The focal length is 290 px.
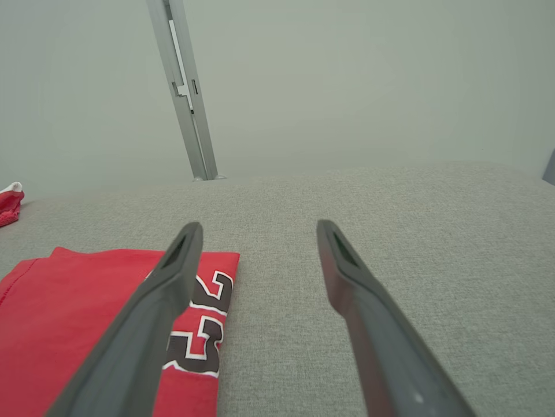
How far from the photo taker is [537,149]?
2.624 feet

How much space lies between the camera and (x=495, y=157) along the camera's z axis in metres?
0.809

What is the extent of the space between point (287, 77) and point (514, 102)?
1.848ft

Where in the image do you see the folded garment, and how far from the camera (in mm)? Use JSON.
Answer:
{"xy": [69, 313], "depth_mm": 198}

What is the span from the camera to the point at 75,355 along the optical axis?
0.172 metres

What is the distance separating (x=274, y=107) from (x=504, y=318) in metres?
0.637

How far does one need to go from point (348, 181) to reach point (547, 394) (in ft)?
0.983

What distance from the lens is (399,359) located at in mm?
64

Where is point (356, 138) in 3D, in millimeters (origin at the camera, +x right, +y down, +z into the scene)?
(208, -184, 776)

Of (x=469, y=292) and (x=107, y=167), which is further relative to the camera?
(x=107, y=167)

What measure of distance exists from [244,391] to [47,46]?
886 millimetres

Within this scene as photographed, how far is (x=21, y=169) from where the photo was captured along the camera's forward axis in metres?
0.791

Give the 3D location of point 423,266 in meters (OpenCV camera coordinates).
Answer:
(0.130, 0.051, 0.267)

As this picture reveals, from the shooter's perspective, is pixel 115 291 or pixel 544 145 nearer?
pixel 115 291

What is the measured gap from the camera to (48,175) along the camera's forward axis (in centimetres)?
80.3

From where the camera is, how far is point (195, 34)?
64.3 centimetres

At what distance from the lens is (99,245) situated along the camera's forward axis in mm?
327

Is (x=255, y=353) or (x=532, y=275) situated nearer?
(x=255, y=353)
